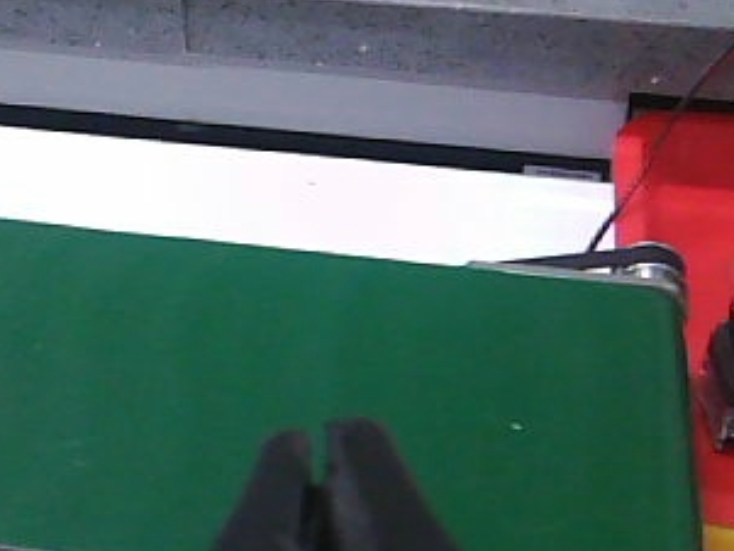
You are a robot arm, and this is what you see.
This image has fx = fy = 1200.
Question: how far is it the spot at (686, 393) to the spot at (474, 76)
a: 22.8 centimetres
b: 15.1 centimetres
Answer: a

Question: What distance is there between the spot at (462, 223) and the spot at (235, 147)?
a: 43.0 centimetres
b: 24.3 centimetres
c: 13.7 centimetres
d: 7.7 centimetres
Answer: c

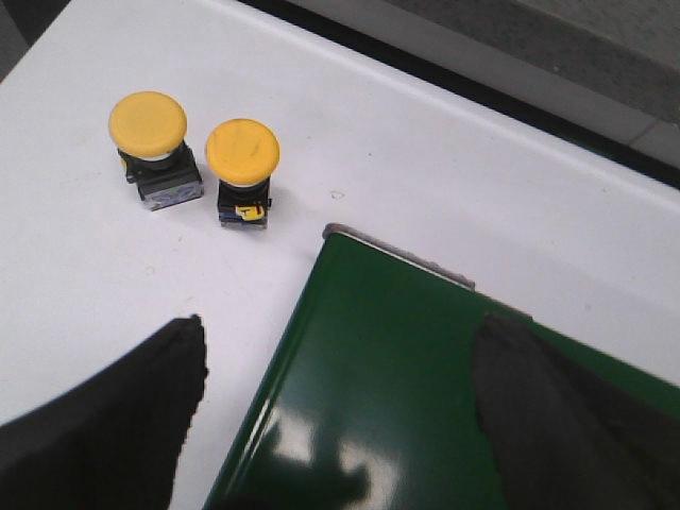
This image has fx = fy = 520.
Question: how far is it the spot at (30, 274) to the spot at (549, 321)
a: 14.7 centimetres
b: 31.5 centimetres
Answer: b

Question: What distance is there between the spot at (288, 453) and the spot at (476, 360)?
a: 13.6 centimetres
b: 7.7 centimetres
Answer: a

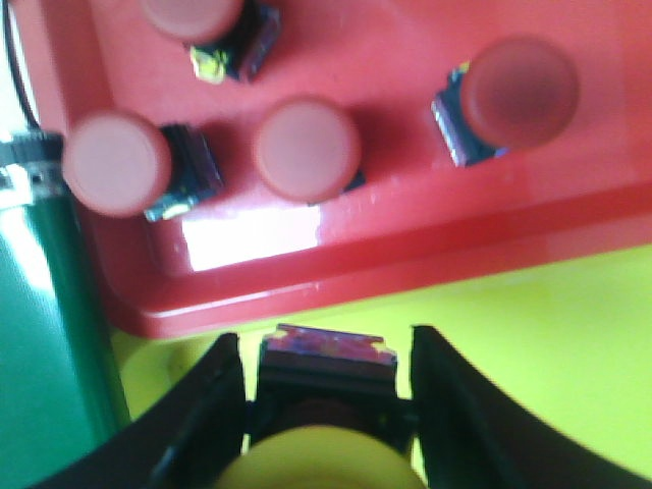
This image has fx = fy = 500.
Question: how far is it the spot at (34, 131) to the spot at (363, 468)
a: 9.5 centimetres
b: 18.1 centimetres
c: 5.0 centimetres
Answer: b

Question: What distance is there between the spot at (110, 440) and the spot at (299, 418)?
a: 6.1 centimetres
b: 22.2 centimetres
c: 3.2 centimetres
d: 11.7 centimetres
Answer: c

